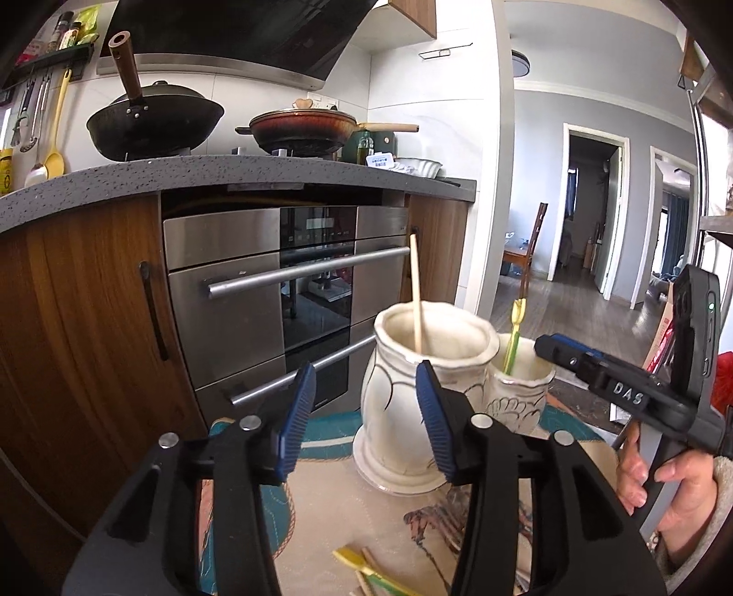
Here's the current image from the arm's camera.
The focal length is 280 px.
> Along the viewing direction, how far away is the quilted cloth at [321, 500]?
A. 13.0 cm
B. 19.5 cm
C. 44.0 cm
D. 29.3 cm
B
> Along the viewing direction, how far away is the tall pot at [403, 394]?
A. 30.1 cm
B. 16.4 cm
B
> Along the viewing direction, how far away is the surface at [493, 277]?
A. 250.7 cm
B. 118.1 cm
B
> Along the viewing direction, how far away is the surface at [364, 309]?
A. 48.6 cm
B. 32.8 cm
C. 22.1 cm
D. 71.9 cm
D
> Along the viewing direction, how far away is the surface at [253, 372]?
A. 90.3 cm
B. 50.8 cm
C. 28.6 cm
B
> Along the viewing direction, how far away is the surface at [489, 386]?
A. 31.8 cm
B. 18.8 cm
B
